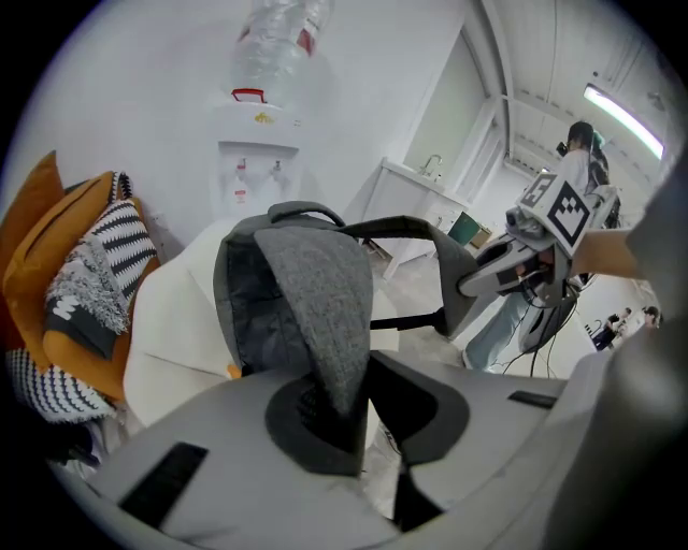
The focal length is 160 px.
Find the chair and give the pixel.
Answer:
[171,333]

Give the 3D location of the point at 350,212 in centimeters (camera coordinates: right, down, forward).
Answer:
(-2.0, -43.4, 116.8)

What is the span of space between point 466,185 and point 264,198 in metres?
3.308

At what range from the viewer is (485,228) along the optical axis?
329.7 centimetres

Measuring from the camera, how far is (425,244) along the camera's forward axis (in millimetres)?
1333

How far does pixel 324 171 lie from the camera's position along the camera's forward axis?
2.712 feet

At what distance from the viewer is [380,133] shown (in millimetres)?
843

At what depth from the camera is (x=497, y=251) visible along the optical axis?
0.183 meters

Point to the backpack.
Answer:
[252,302]

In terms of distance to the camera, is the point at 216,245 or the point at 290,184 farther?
the point at 290,184

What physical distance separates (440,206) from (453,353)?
102.6cm

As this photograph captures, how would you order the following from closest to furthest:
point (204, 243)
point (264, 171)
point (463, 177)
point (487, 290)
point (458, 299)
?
1. point (487, 290)
2. point (458, 299)
3. point (204, 243)
4. point (264, 171)
5. point (463, 177)

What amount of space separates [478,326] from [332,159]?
1.738m

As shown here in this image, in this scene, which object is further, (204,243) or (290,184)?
(290,184)

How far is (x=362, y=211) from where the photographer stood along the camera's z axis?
1.237 metres

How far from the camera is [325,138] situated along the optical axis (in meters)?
0.690

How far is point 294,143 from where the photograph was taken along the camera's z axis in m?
0.403

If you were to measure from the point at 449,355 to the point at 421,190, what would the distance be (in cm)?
110.3

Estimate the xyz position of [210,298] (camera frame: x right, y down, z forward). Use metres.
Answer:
(-0.395, 0.077, 0.357)
